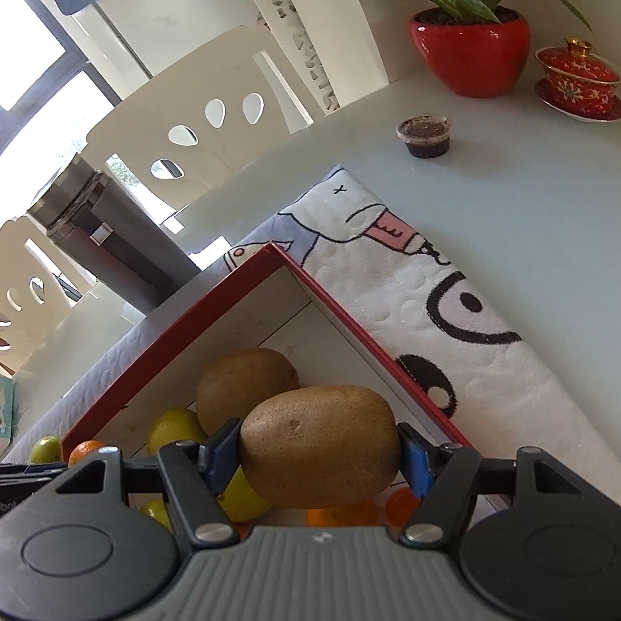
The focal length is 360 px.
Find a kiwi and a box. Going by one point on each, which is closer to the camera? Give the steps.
Kiwi: at (313, 446), depth ≈ 10.9 cm
Box: at (267, 303), depth ≈ 24.2 cm
Comparison: 10.9 < 24.2
Closer to the camera: kiwi
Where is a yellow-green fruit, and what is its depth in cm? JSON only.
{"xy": [240, 502], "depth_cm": 17.6}
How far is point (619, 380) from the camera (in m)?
0.173
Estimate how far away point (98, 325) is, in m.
0.420
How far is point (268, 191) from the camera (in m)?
0.397
